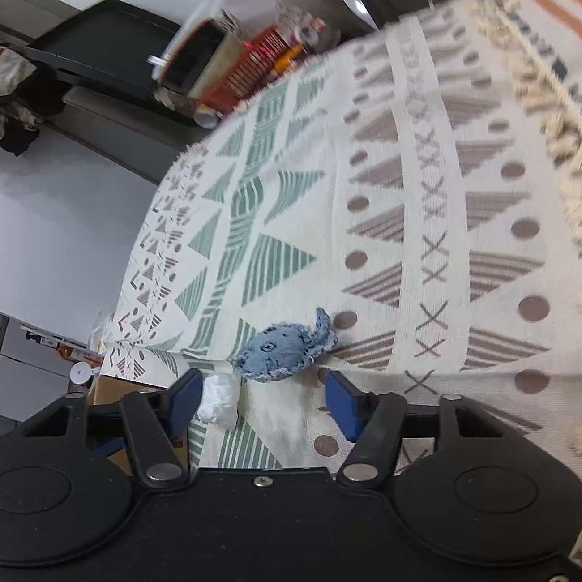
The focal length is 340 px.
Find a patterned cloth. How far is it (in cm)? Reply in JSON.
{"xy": [383, 189], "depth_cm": 22.9}
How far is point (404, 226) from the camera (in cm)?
20.8
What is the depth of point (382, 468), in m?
0.057
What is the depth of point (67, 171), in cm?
134.8
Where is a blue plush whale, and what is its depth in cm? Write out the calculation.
Location: (284, 348)
Opposite edges: (236, 371), (330, 327)
Size in pixels = sqrt((330 - 236)^2 + (371 - 327)^2) = 104 px
True size: about 6.6 cm
Depth = focal length * true size / size in pixels = 340 * 6.6 / 104 = 21.6 cm
